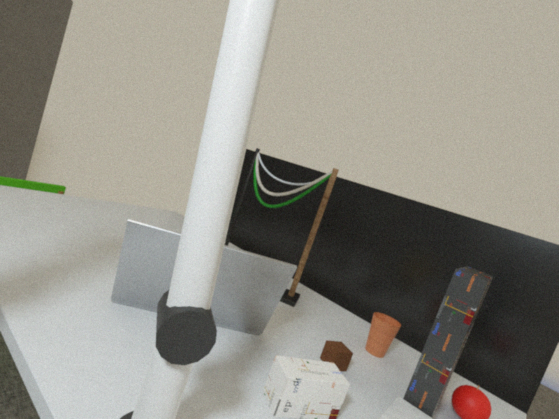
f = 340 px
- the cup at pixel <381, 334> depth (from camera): 90.3 cm.
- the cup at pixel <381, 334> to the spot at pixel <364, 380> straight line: 16.1 cm.
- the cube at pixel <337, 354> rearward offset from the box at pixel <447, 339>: 11.7 cm.
